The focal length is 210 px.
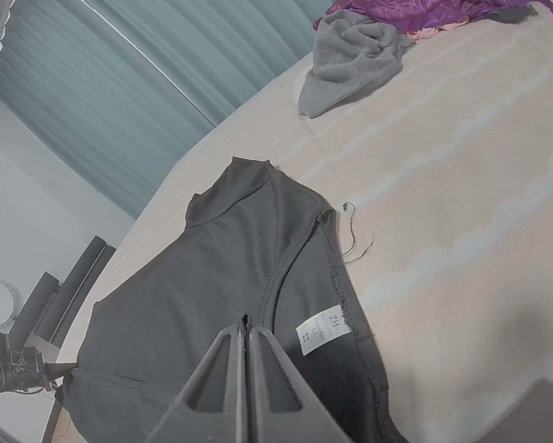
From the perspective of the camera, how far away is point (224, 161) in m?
0.515

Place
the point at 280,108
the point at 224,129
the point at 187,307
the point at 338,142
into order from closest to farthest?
the point at 187,307 < the point at 338,142 < the point at 280,108 < the point at 224,129

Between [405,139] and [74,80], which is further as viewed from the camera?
[74,80]

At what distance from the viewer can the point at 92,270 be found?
65.23 inches

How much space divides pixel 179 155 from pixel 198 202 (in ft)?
5.543

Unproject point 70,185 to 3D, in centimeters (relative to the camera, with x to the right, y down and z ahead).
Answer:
(-223.8, -39.8, 167.1)

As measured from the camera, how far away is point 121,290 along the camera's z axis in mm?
383

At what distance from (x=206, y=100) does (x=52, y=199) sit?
1921 millimetres

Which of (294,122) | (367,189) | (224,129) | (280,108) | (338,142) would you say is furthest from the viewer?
(224,129)

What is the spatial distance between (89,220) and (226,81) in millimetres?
2030

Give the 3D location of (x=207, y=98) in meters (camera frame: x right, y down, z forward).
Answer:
(-0.493, -0.930, 1.419)

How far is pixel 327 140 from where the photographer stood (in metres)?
0.260

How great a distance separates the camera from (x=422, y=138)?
16.3 centimetres

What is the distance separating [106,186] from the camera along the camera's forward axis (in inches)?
78.63

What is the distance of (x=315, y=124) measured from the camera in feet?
1.032

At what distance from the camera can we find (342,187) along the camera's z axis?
191mm

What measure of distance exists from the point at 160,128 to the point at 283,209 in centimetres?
186.4

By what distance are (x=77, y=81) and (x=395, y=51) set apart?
2.314 m

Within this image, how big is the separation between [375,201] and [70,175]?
284.2 cm

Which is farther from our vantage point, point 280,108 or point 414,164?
point 280,108

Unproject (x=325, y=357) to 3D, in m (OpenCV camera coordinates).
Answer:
(0.028, 0.071, 0.103)

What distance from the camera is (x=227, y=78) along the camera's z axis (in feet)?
4.347

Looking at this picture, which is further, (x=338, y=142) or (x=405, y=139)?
(x=338, y=142)
